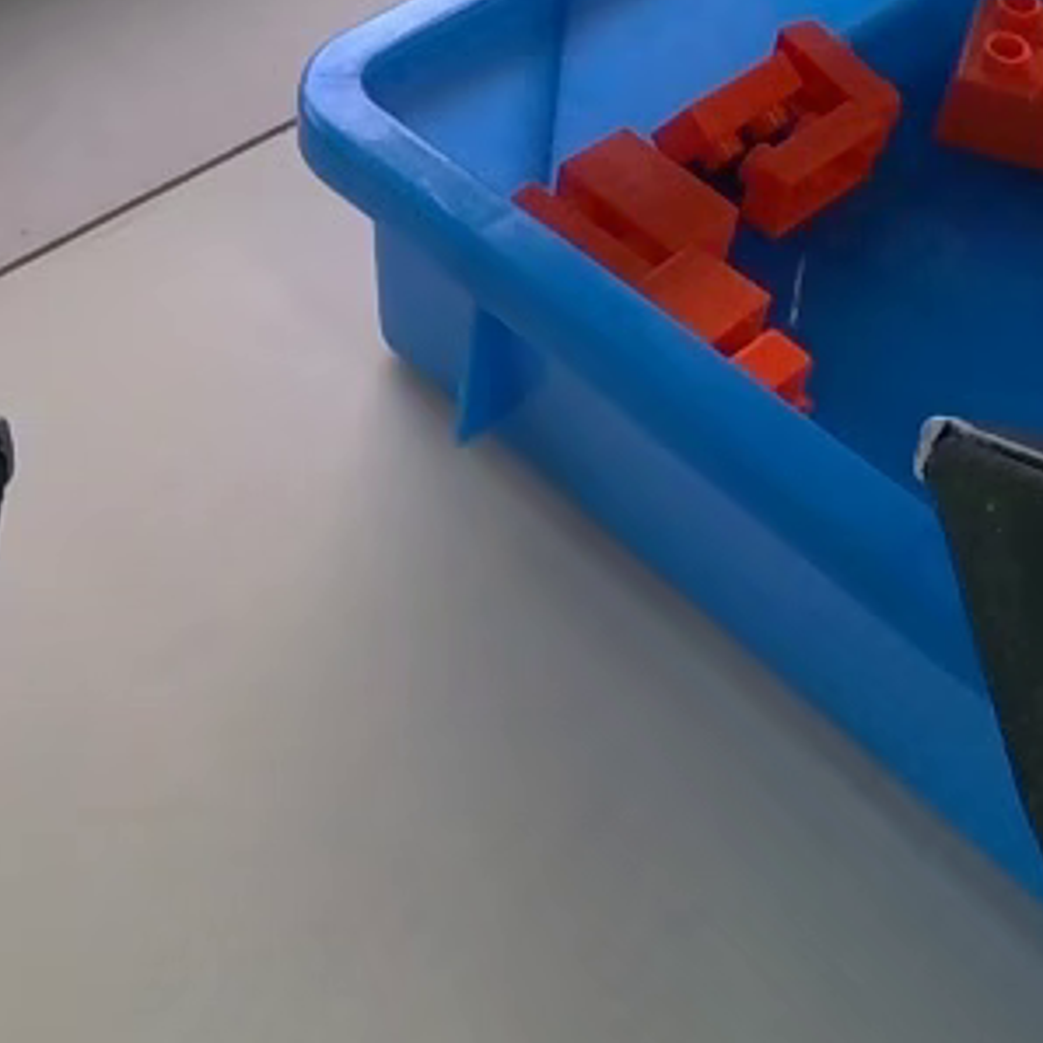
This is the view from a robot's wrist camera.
Tell me the actual length of the orange brick seen at (624, 183). Tell me briefly.
1.2 in or so.

distance from camera to the orange brick seen at (624, 183)? Tell me briefly.
Roughly 9.5 in from the viewpoint.

